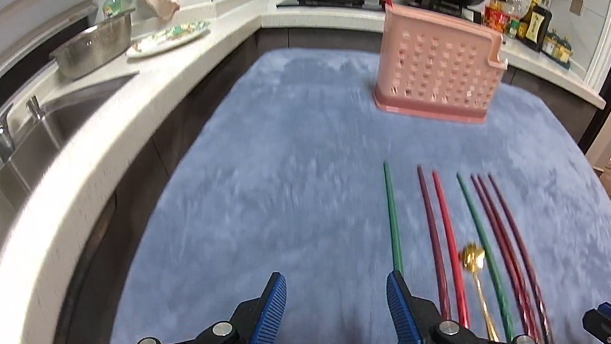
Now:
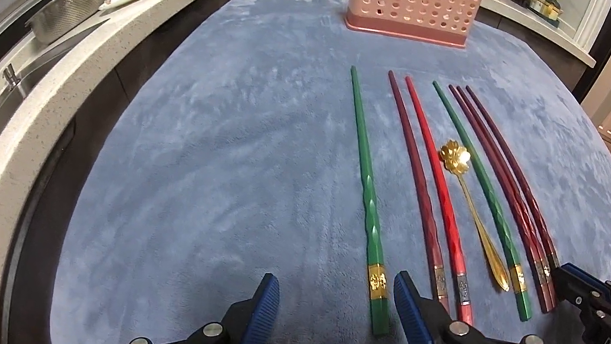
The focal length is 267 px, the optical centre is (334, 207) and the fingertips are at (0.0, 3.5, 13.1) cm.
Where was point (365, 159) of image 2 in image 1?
[397, 265]
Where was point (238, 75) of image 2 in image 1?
[279, 167]
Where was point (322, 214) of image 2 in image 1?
[363, 318]
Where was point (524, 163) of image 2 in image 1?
[532, 250]
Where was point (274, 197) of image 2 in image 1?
[324, 303]
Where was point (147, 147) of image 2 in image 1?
[197, 238]
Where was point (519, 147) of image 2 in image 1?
[529, 233]
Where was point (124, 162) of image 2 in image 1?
[175, 249]
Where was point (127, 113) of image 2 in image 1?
[169, 193]
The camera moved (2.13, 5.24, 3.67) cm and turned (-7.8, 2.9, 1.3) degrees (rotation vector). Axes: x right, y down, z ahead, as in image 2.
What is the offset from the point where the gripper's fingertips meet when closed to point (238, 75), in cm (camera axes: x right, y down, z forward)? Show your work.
Same point in image 1: (279, 167)
Lens distortion: too large to triangulate
Depth by eye ≈ 23.1 cm
Right of the camera ≈ -9.6 cm
Down from the camera ≈ -13.1 cm
Offset = (right, down, depth) - fingertips = (-9.6, -13.1, 23.1) - (0.0, 3.5, 13.1) = (-9.6, -16.6, 10.0) cm
Between the fingers? no
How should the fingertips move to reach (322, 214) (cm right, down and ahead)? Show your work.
Same point in image 1: (363, 318)
Lens distortion: too large to triangulate
Depth by eye ≈ 16.3 cm
Right of the camera = (x - centre x) * depth / focal length = (322 - 334) * 16.3 / 267 = -0.7 cm
Down from the camera = (y - centre y) * depth / focal length = (214 - 207) * 16.3 / 267 = 0.4 cm
Offset = (right, down, depth) - fingertips = (-0.7, 0.4, 16.3) - (0.0, 3.5, 13.1) = (-0.7, -3.1, 3.2) cm
Between the fingers? no
